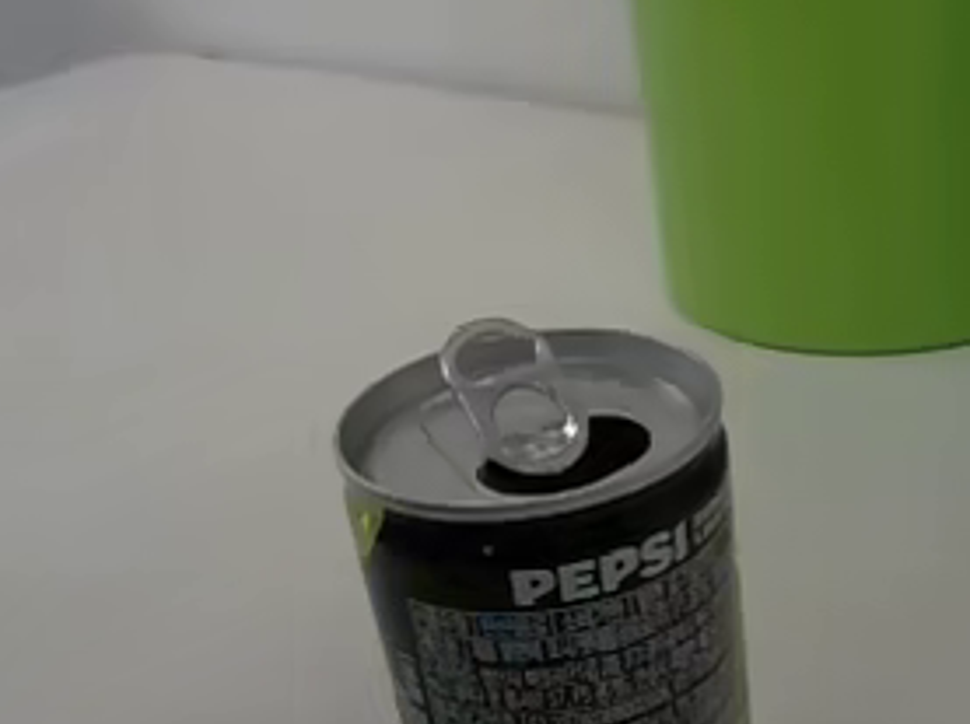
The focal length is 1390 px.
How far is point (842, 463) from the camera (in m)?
0.372
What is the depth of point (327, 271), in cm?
53.4
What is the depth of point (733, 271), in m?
0.426
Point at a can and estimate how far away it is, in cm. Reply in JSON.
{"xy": [555, 589], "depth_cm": 16.8}
